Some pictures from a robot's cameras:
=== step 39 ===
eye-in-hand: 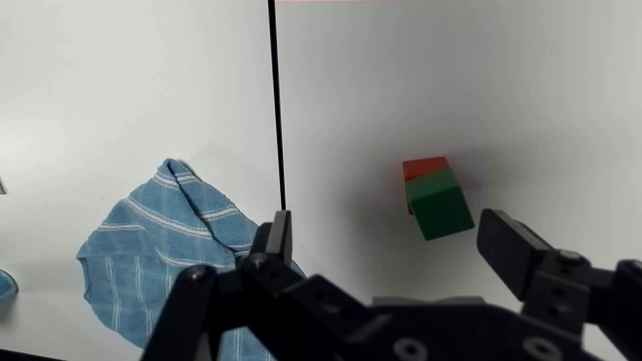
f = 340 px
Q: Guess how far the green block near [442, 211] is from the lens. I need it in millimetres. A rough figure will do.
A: 329 millimetres
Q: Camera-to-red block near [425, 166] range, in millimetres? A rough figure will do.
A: 395 millimetres
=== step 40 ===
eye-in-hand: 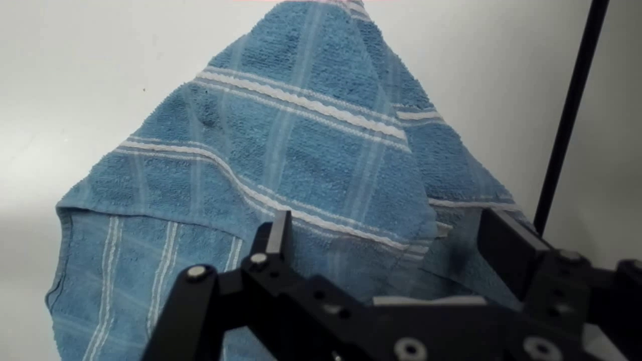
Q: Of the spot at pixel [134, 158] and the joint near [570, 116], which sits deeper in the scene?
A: the spot at pixel [134, 158]
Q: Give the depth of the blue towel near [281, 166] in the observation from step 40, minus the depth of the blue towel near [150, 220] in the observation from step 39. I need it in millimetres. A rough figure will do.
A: -283 millimetres
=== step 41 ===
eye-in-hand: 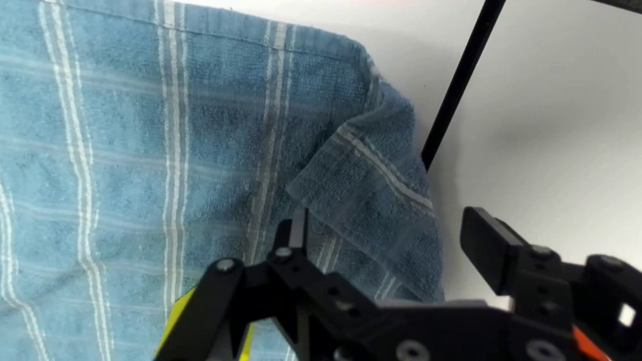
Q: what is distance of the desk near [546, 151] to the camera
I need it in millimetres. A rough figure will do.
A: 227 millimetres
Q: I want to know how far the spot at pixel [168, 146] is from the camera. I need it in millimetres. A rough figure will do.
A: 223 millimetres
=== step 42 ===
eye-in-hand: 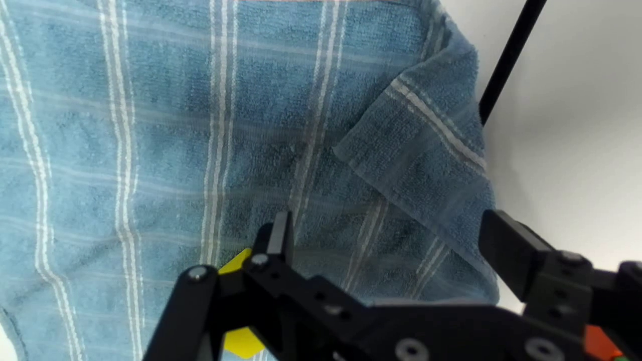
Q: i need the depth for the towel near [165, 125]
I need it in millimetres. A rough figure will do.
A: 221 millimetres
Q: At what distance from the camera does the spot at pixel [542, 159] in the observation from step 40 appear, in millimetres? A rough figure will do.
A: 205 millimetres
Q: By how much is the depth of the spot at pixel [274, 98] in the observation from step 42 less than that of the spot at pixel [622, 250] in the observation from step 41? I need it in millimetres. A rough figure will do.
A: 58 millimetres
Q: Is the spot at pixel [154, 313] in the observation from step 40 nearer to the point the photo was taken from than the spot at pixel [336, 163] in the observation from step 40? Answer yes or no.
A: no
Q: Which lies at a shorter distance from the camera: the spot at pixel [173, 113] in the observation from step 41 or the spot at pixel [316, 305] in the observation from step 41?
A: the spot at pixel [316, 305] in the observation from step 41
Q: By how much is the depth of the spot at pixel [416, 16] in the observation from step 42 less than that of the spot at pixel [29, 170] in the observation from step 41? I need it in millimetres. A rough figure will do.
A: 39 millimetres
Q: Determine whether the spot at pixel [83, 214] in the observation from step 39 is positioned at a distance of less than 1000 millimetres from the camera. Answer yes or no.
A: yes
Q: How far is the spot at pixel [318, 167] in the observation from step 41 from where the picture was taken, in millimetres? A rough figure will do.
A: 229 millimetres
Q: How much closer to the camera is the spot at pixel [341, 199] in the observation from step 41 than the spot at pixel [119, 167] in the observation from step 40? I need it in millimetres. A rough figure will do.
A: 44 millimetres
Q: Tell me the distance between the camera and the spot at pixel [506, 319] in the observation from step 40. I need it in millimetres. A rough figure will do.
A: 80 millimetres
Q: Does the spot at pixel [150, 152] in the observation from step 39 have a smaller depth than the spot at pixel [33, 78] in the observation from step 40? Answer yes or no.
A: no
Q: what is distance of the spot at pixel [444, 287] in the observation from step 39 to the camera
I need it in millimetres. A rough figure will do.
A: 485 millimetres
